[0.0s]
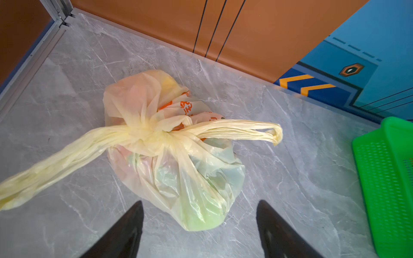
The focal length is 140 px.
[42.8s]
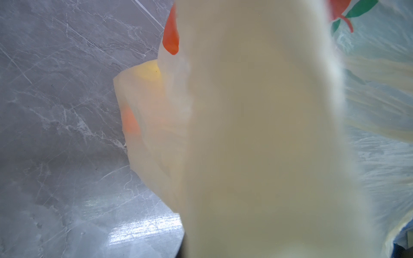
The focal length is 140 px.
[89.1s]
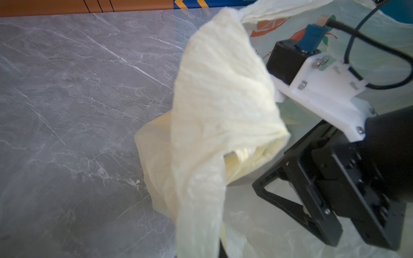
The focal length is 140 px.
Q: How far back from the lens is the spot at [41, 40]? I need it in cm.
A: 38.4
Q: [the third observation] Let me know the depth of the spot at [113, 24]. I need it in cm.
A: 43.7
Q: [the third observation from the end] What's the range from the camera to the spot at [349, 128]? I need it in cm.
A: 48.1
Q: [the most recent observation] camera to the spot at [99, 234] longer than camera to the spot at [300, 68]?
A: Yes.
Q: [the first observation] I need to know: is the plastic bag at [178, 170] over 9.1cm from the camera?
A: Yes.
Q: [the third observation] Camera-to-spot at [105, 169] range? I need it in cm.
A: 26.8
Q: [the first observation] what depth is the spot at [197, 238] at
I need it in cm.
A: 27.7
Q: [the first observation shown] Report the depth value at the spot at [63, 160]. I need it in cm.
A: 17.0
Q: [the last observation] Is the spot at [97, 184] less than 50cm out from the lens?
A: Yes.
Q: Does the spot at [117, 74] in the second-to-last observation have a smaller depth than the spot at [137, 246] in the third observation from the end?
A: No.
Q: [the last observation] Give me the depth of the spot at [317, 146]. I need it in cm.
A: 11.0
